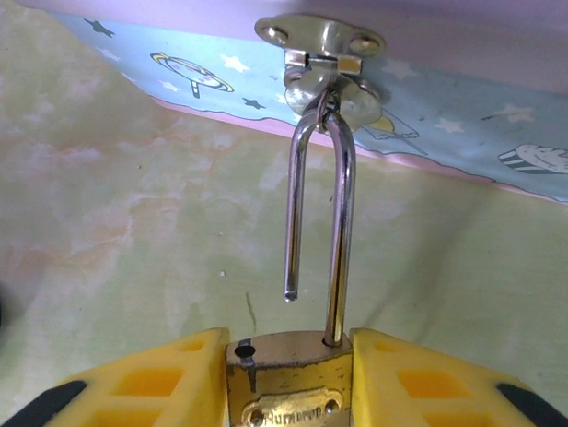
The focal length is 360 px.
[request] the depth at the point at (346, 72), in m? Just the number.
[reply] 0.063
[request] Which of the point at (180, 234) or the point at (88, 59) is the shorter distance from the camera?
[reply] point at (180, 234)
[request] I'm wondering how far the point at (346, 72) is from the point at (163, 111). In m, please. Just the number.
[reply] 0.101
